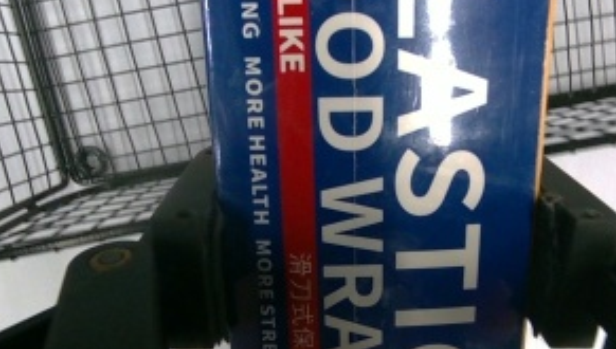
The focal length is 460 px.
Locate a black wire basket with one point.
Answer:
[51,66]

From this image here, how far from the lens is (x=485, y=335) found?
8.2cm

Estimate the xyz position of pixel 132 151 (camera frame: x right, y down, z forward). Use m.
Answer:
(-0.083, -0.011, 0.224)

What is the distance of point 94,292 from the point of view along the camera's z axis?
0.065 m

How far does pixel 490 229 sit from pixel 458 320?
0.018 meters

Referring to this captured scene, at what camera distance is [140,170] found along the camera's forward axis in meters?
0.225

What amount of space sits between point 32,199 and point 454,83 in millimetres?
206

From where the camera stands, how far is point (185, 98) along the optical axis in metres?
0.218

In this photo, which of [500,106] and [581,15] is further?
[581,15]

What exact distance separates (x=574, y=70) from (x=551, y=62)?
0.041 feet

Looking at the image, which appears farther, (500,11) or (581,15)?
(581,15)

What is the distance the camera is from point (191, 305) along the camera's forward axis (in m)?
0.076

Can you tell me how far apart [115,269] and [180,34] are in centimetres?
16.4

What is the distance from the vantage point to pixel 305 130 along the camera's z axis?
73 mm

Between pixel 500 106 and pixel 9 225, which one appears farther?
pixel 9 225

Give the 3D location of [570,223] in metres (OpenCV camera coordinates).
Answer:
(0.043, 0.008, 0.072)

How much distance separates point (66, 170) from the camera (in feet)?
0.738

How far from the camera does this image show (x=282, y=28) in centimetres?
6.9
